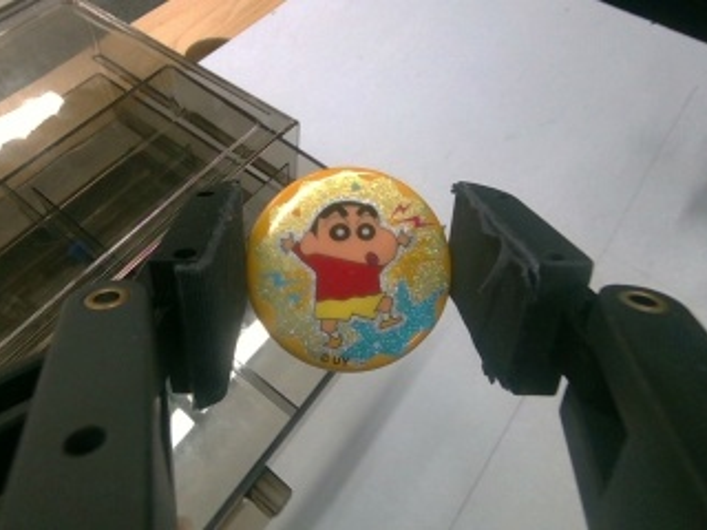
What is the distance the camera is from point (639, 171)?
0.33m

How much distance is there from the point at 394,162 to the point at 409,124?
37 millimetres

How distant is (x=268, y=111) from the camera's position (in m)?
0.18

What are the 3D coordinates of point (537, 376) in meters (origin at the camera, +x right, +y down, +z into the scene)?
(0.029, 0.018, 0.079)

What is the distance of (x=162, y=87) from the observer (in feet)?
0.69

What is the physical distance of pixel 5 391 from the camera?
60 millimetres

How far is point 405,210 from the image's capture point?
0.308 ft

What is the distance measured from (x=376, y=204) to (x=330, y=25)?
0.34m

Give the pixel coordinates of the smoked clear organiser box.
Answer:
[69, 188]

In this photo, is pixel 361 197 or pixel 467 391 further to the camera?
pixel 467 391

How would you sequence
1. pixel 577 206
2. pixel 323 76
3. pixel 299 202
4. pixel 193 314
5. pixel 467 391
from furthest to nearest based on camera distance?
1. pixel 323 76
2. pixel 577 206
3. pixel 467 391
4. pixel 299 202
5. pixel 193 314

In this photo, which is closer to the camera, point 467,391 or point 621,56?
point 467,391

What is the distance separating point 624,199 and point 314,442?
0.806 ft

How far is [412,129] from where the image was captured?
0.33 m

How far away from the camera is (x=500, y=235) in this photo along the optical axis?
0.269 feet

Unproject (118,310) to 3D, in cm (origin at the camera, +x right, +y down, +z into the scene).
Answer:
(-3.3, 0.6, 6.5)

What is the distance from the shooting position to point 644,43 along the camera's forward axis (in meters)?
0.41

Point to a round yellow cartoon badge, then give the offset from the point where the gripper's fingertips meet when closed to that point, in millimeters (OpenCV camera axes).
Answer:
[350, 268], offset (3, 5, -16)

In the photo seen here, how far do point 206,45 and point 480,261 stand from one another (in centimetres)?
37.3
